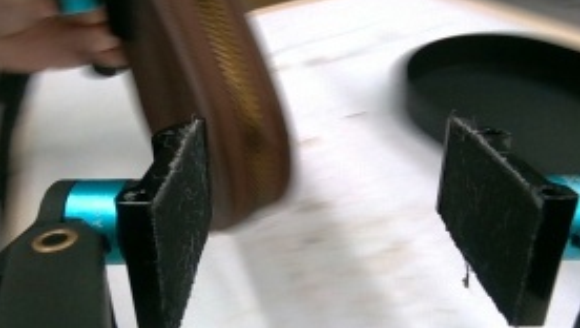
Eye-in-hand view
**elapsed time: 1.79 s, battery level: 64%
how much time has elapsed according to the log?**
1.79 s

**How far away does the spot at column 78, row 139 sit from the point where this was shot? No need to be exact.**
0.40 meters.

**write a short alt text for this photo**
An open gripper over a worn white table, with a blurry brown zippered case on one side and a round black dish or pan on the other.

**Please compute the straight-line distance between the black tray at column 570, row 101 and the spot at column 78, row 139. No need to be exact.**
0.41 meters.

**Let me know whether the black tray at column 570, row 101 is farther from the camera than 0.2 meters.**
Yes.

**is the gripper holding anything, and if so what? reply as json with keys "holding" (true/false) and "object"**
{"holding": false, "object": null}

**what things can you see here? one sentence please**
There's a brown case with a gold-coloured zip, part of a hand, a round black pan or dish, a scuffed white tabletop and two black gripper jaws with teal parts.

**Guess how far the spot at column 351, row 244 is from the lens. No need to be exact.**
0.26 meters.

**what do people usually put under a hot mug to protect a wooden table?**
a coaster

